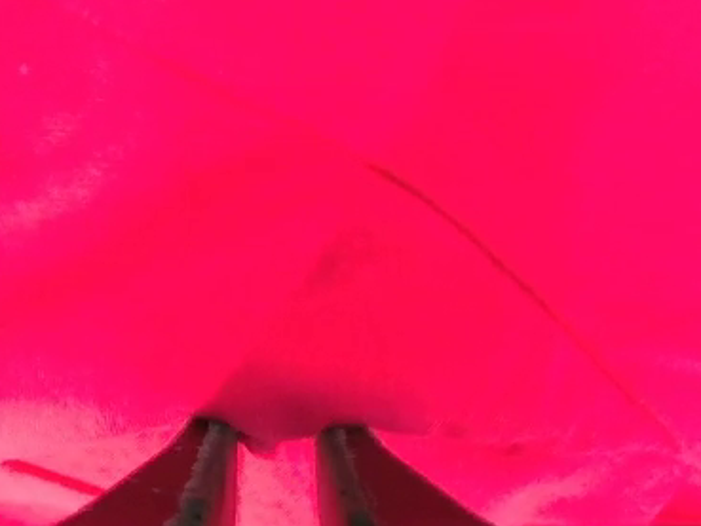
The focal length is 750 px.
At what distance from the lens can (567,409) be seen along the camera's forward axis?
13.8cm

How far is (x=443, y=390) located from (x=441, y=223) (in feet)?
0.101

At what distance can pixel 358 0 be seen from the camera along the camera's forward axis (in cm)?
11.8

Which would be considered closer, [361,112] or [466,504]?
[361,112]

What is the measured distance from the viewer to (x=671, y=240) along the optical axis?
5.08 inches

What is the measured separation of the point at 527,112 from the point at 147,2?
64 millimetres

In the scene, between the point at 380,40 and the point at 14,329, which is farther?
the point at 14,329

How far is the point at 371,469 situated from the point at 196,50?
74 millimetres

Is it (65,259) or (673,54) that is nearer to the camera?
(673,54)

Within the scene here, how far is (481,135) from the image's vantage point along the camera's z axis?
126mm

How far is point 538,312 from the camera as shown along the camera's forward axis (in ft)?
0.448

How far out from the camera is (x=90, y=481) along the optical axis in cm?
16.4

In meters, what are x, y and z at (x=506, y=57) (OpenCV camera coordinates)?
(0.024, -0.032, 0.120)

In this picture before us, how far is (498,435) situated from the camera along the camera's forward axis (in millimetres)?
140

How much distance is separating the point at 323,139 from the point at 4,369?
3.13 inches

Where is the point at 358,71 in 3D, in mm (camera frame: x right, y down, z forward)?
(1, -31, 123)

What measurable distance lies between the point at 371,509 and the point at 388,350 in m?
0.055

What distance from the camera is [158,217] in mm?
135

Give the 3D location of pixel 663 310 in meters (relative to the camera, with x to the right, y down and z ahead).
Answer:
(0.054, 0.008, 0.133)

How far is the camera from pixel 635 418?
0.139 m

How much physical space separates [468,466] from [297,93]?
0.078m
